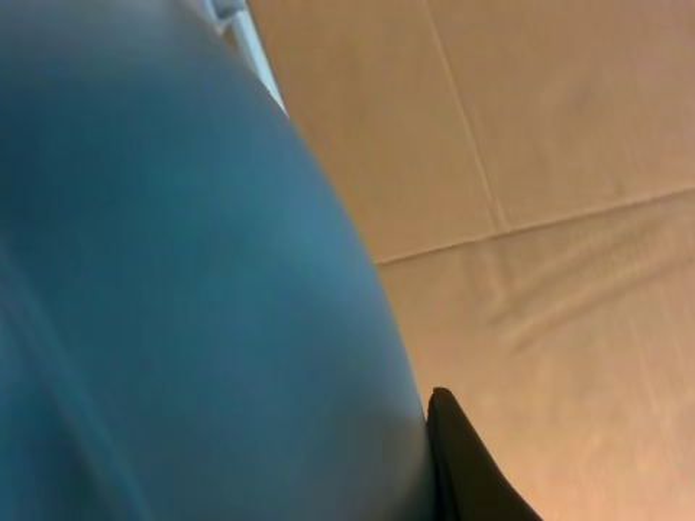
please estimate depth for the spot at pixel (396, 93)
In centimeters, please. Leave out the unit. 40.8
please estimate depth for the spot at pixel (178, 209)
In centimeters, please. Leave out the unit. 6.9
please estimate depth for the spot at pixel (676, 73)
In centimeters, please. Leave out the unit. 30.1
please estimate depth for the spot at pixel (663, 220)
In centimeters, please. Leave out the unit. 33.6
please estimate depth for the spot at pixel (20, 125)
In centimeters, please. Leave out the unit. 6.3
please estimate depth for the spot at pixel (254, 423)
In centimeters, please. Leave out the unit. 6.5
